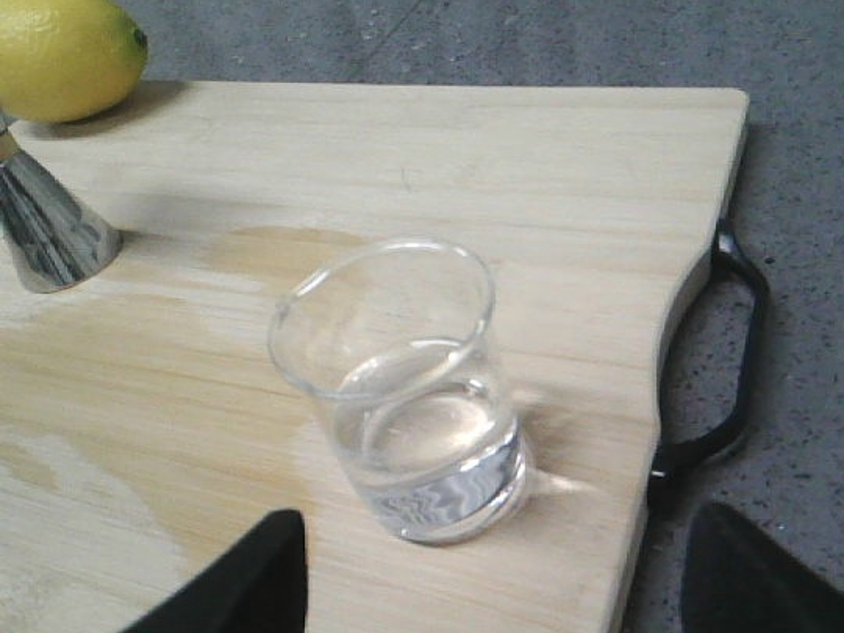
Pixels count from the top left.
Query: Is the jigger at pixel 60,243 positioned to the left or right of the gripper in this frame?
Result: left
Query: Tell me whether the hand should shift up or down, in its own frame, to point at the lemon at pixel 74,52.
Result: up
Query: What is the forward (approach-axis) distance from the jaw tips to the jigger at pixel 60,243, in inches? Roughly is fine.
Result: roughly 7 inches
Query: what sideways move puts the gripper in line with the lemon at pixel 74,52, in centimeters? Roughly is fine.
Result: left by 20 centimeters
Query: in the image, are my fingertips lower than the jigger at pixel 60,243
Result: yes
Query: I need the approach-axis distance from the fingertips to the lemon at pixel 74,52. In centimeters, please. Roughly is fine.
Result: roughly 29 centimeters
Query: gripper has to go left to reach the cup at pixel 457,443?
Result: yes
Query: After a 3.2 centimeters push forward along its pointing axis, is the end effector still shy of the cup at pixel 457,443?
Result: yes
